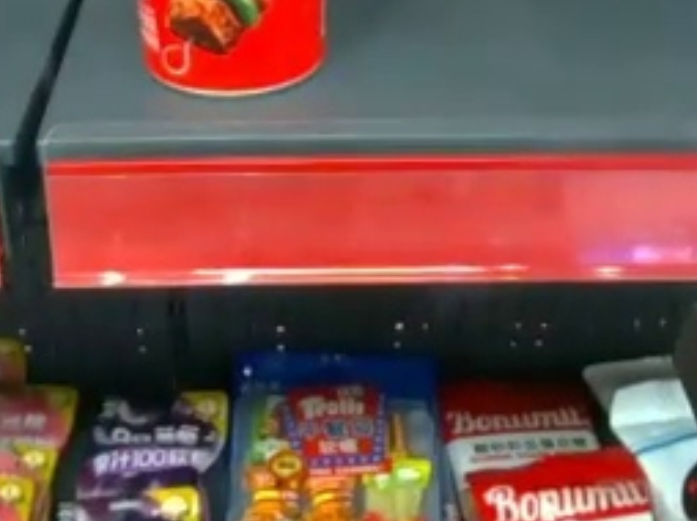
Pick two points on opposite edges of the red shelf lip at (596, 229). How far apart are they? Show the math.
Real size: about 4.7 cm
Opposite edges: (596, 156), (597, 282)
Size in pixels = sqrt((597 - 596)^2 + (282 - 156)^2) = 126 px
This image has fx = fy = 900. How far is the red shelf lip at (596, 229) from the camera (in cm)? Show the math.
Depth = focal length * real size / size in pixels = 900 * 4.7 / 126 = 33.6 cm
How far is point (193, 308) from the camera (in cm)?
72.3
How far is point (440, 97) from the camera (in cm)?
33.1
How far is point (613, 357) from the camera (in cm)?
74.9
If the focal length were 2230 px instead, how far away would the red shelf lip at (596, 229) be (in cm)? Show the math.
Depth = focal length * real size / size in pixels = 2230 * 4.7 / 126 = 83.2 cm
